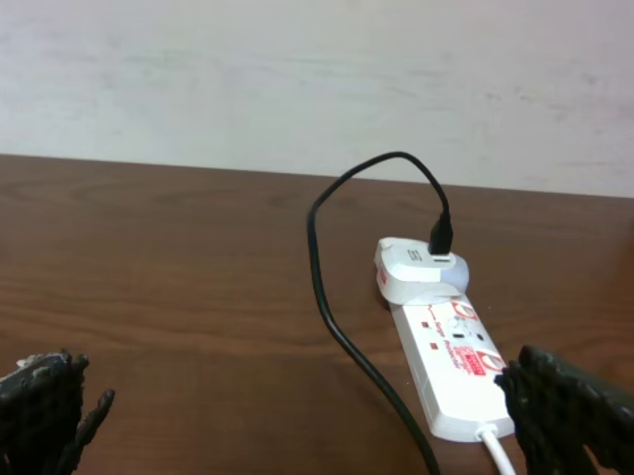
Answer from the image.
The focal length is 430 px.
Q: Find which of the white adapter @ (x=423, y=269) and pixel (x=189, y=217) lies farther from the camera.
A) the white adapter @ (x=423, y=269)
B) pixel (x=189, y=217)
A: B) pixel (x=189, y=217)
Q: How far does the camera sit from the white power strip @ (x=448, y=346)?
A) 116.6cm
B) 16.3cm
C) 60.5cm
D) 31.4cm
A: D) 31.4cm
Q: 100cm — is the pale wall @ (x=263, y=79) closer than that to the camera?
A) Yes
B) No
A: A) Yes
Q: What is the depth value of pixel (x=90, y=371)?
A) 28.4cm
B) 50.4cm
A: A) 28.4cm
